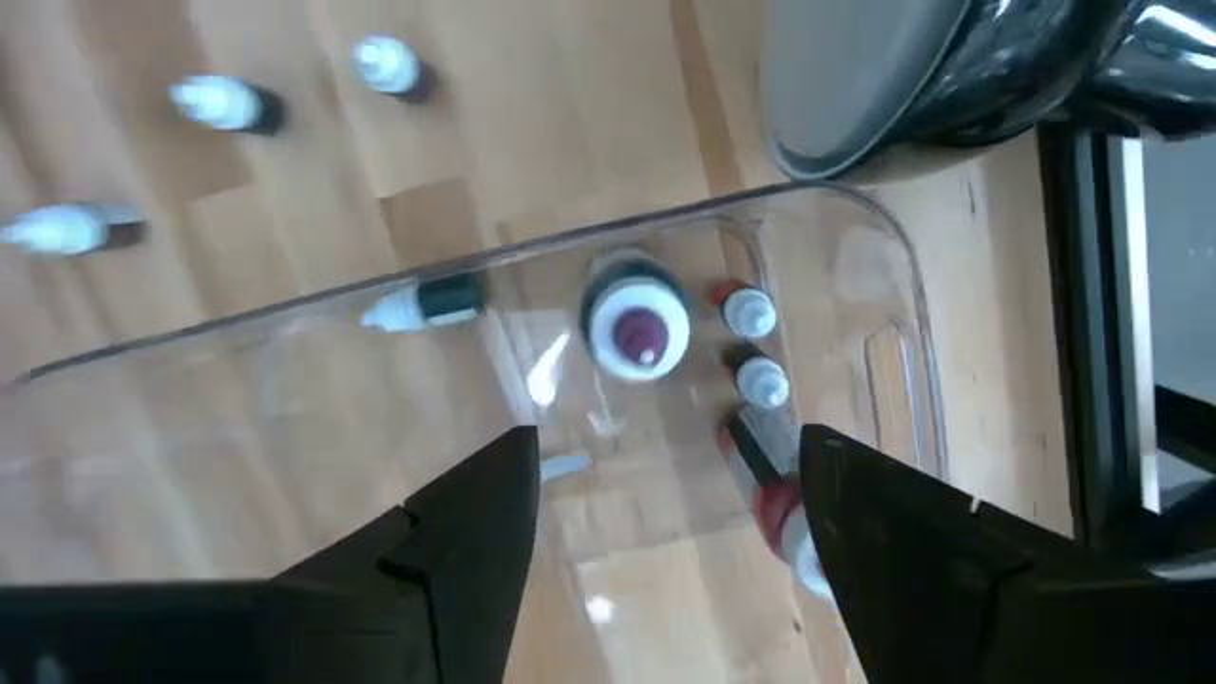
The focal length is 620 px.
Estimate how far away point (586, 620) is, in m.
0.311
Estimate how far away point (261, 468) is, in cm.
28.9
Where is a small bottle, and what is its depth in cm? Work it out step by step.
Pixel: (225, 103)
Edge pixels: (222, 130), (231, 76)
Span in pixels = √((231 − 222)² + (130 − 76)²) = 55 px
Real span ≈ 1.9 cm
Depth = focal length × real span ÷ span in pixels = 620 × 1.9 ÷ 55 = 21.4 cm
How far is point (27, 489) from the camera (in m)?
0.287
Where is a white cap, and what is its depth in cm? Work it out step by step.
Pixel: (749, 312)
Edge pixels: (731, 294), (768, 332)
Span in pixels = √((768 − 731)² + (332 − 294)²) = 53 px
Real span ≈ 2.1 cm
Depth = focal length × real span ÷ span in pixels = 620 × 2.1 ÷ 53 = 24.6 cm
